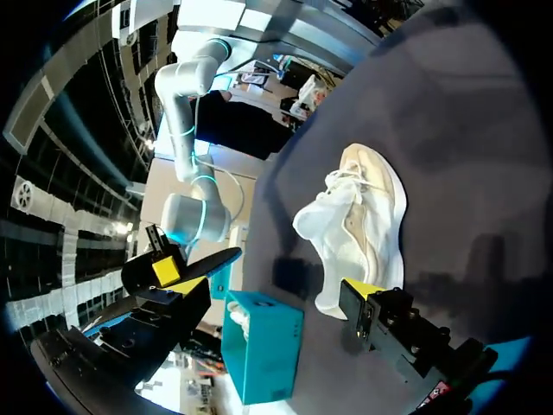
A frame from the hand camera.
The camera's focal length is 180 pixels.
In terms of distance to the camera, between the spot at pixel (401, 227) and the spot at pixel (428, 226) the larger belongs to the spot at pixel (401, 227).
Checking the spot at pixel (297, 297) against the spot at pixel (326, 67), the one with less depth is the spot at pixel (297, 297).
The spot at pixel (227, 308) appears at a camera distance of 64.6 cm.
